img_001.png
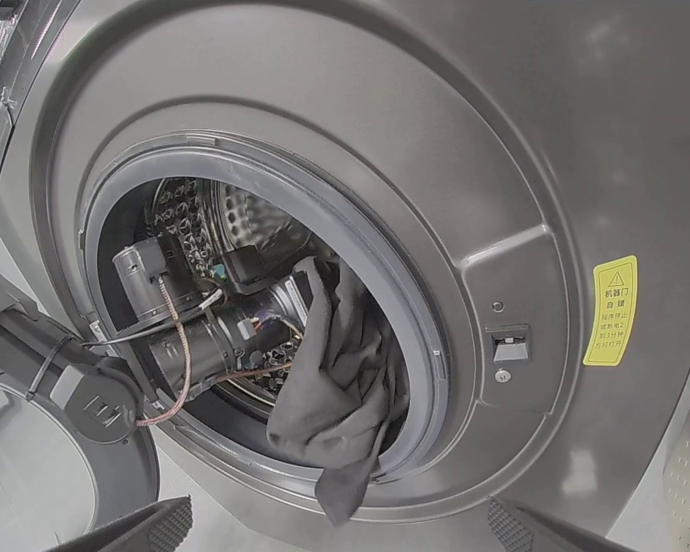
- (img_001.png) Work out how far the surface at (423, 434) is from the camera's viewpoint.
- 19.2 centimetres
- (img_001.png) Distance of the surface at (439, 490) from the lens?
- 22.2 centimetres
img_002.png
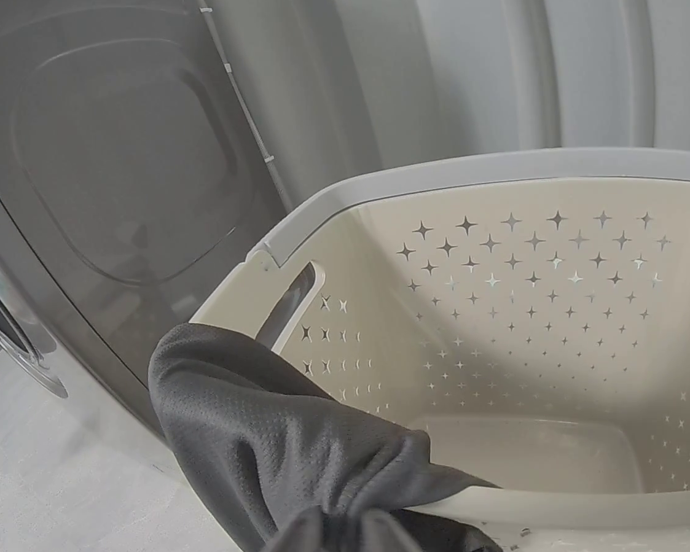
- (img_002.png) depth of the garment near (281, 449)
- 8.6 centimetres
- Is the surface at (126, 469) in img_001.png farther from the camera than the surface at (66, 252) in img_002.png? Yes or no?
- yes
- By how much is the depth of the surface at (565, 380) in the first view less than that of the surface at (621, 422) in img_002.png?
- 17.0 centimetres
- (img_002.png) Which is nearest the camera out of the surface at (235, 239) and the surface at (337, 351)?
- the surface at (337, 351)
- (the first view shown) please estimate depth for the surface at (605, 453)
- 14.4 centimetres
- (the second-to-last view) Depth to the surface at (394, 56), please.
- 10.6 centimetres
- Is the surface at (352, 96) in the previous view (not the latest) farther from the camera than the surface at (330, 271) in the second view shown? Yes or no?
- no
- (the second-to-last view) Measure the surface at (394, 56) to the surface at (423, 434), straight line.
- 20.6 centimetres
